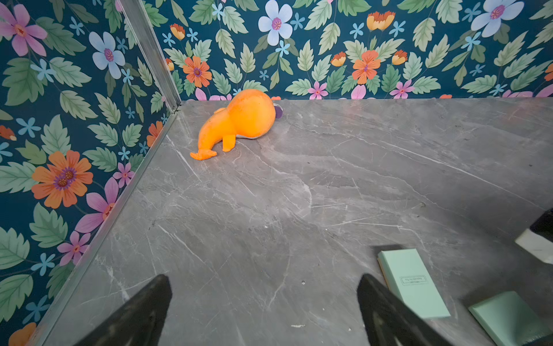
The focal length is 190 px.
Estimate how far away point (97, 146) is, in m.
0.423
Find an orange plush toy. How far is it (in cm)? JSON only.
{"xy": [246, 119], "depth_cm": 44.2}
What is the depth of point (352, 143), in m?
0.465
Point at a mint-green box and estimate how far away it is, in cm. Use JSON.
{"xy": [407, 278], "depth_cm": 26.5}
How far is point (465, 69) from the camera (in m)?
0.501
